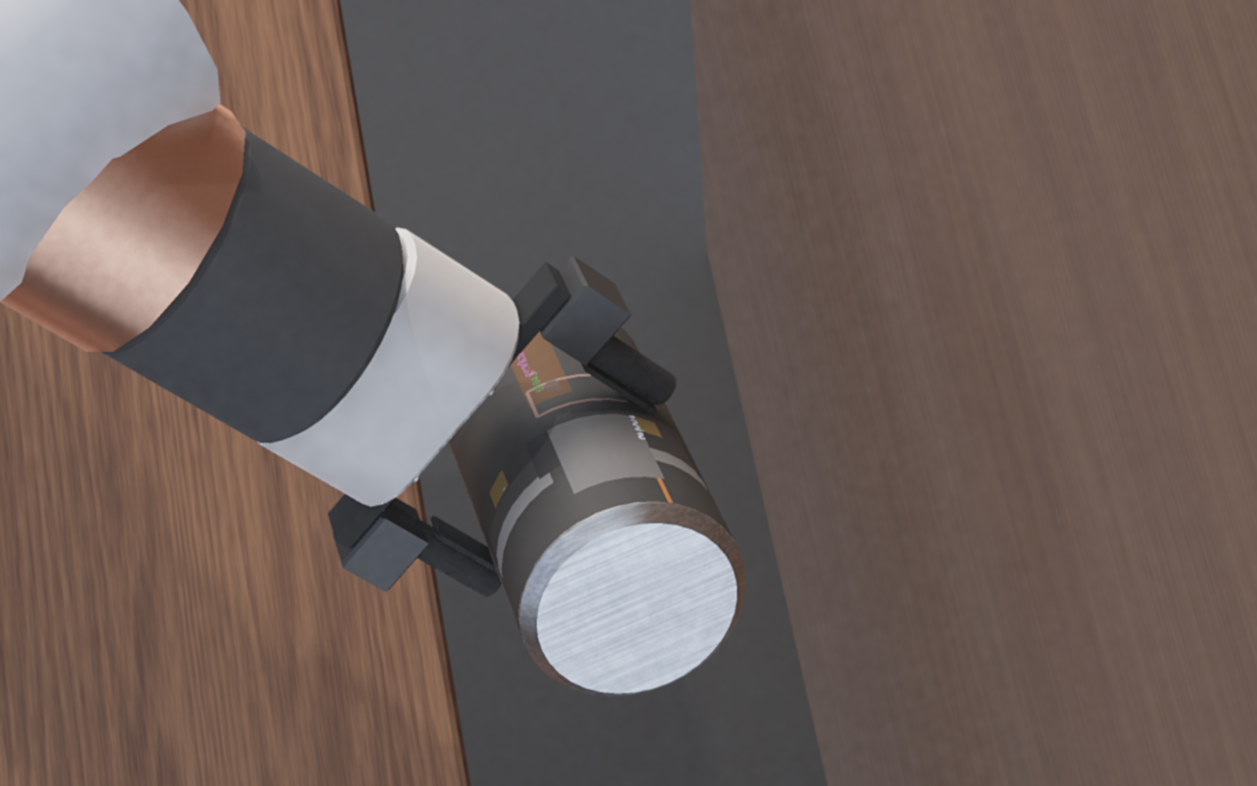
- more remote of the point at (589, 764) and the point at (58, 123): The point at (589, 764)
- distance the point at (367, 526) to the can at (598, 528): 8.1 centimetres
- the can at (598, 528) depth estimate: 77.9 centimetres
- the point at (404, 577) depth (from camera): 98.3 centimetres
